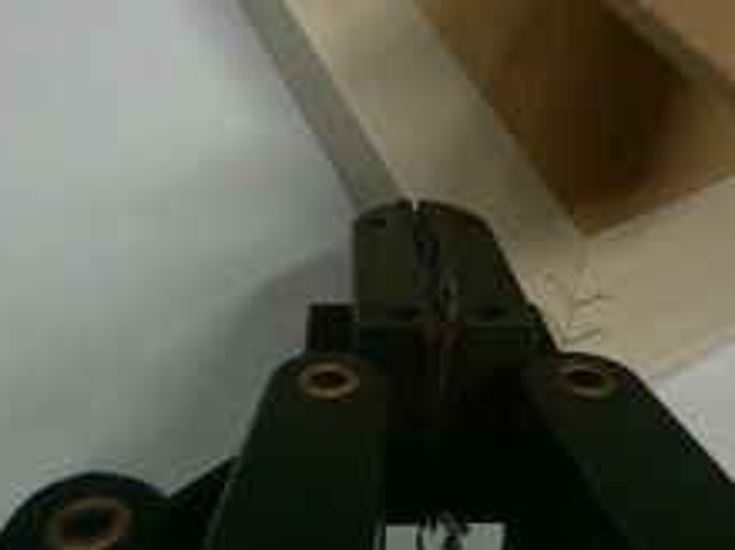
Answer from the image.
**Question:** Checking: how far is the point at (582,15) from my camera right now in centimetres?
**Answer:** Measured from the camera, the point at (582,15) is 16.2 cm away.

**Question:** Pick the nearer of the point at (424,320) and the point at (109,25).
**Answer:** Of the two, the point at (424,320) and the point at (109,25), the one nearest the camera is the point at (424,320).

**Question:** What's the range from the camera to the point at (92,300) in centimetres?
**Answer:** The range from the camera to the point at (92,300) is 12.0 cm.

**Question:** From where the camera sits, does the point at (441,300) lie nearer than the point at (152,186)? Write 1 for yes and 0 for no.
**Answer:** 1

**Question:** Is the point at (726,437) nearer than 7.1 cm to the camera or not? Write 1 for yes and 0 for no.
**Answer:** 0

